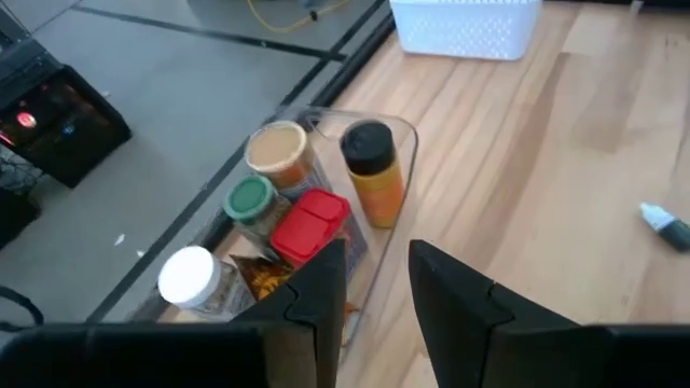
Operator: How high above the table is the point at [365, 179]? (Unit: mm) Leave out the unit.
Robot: 88
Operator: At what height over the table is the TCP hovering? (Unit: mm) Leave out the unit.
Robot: 221
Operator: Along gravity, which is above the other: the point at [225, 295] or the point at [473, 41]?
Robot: point at [225, 295]
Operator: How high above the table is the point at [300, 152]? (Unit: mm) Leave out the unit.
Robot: 113
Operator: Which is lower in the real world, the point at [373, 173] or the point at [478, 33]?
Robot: point at [478, 33]
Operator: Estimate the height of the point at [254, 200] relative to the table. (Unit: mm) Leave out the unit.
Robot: 110
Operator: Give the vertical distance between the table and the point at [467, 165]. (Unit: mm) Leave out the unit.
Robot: 0
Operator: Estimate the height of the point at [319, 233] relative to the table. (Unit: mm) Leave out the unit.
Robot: 85
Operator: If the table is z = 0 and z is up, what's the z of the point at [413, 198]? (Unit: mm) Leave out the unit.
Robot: 0
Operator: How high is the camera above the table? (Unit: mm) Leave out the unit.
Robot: 322
